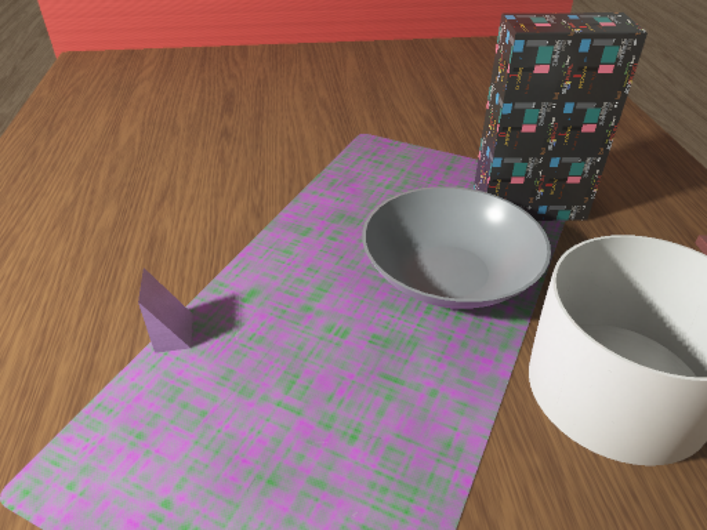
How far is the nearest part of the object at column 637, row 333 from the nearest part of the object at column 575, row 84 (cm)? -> 15
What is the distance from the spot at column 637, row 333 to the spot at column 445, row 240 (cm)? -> 19
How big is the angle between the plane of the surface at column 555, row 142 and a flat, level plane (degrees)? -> 90
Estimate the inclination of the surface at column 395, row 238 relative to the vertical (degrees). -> 48
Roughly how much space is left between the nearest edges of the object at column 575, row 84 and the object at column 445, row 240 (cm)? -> 1
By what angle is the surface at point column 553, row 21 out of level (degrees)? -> 0
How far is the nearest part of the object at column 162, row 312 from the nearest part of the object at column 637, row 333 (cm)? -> 27
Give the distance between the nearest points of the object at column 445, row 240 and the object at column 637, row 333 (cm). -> 2
